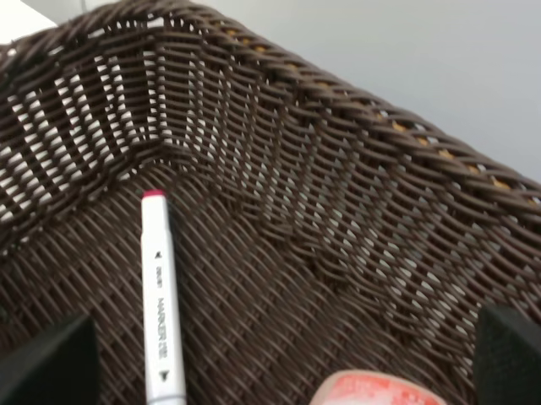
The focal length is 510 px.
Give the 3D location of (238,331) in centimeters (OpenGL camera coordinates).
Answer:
(-1.5, -6.2, -25.1)

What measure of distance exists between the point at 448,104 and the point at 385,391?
131mm

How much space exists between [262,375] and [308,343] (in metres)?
0.027

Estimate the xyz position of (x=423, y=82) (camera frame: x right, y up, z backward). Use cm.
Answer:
(7.2, 5.8, -24.0)

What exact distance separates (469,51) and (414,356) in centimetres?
14.2

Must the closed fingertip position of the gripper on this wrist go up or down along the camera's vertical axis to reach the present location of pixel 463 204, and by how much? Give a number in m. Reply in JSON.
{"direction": "up", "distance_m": 0.031}

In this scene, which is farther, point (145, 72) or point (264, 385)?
point (145, 72)

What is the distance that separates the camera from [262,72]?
0.804 feet

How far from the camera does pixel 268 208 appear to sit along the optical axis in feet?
0.922

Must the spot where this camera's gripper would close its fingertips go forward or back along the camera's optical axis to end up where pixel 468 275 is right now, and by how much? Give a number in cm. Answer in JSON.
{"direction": "forward", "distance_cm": 9.6}

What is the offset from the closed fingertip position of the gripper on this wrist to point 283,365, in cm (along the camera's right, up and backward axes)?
(0.2, -4.5, -12.3)

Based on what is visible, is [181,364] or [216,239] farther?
[216,239]

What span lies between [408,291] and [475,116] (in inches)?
3.37

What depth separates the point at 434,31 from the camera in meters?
0.223

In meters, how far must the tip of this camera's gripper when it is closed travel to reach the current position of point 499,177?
0.117

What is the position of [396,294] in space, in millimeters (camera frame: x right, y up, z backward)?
(61, -43, -246)

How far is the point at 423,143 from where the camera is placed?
20.8 cm

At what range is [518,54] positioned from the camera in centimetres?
20.4

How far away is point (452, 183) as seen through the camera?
202mm

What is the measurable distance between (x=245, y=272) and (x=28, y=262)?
0.113 meters

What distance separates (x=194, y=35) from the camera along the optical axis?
0.875ft

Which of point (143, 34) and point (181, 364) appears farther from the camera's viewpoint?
point (143, 34)

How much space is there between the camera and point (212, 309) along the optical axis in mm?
257

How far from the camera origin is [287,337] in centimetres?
25.1

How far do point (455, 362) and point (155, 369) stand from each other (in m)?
0.137
